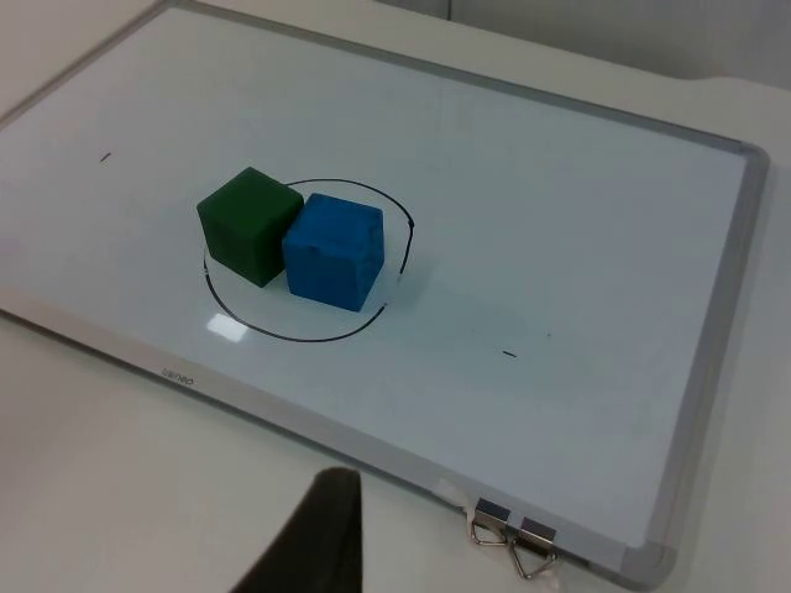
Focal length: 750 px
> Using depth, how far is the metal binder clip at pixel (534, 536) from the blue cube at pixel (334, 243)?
Approximately 0.204 meters.
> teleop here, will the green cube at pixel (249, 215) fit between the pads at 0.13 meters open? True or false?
True.
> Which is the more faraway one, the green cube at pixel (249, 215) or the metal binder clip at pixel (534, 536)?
The green cube.
